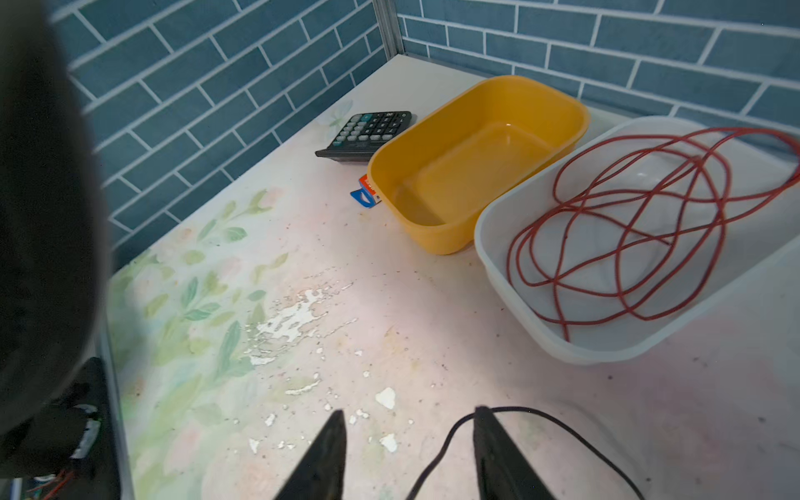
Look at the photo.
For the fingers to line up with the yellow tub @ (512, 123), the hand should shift 0.16 metres right.
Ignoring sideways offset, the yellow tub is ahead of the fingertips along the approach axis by 0.38 metres.
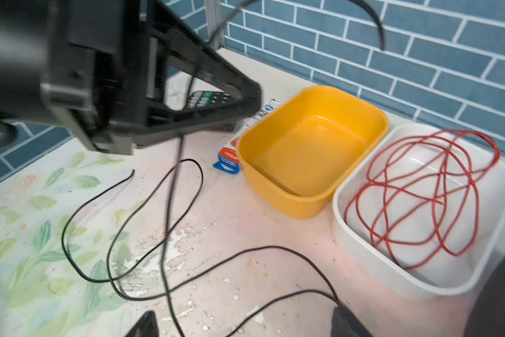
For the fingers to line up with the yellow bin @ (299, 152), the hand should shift 0.11 metres right.
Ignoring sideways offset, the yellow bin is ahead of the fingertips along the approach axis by 0.38 metres.
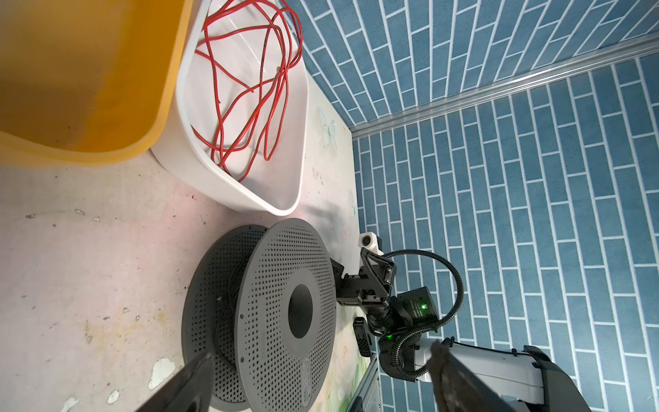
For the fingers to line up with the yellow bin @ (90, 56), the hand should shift 0.16 metres left.
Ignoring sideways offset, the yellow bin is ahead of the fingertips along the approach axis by 0.14 metres.
